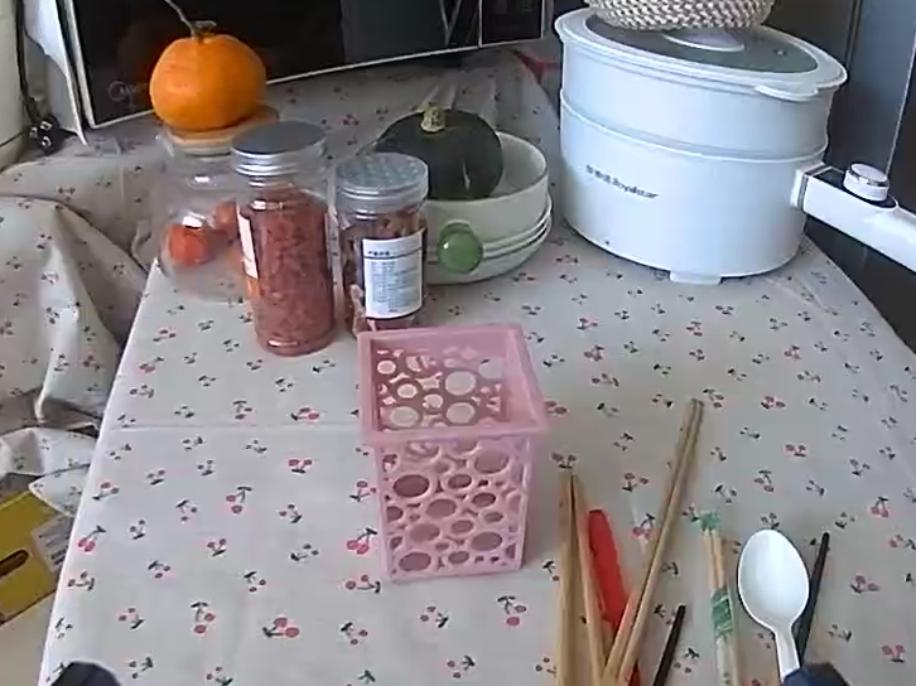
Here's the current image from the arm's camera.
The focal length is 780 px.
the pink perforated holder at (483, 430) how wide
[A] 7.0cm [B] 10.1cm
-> A
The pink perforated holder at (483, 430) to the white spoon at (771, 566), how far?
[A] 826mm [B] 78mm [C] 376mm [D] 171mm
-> D
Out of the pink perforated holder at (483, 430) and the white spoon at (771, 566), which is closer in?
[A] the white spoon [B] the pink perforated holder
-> B
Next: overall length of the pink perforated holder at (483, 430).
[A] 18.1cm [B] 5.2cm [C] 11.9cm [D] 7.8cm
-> C
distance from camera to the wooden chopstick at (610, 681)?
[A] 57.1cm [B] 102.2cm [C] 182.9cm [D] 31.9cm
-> D
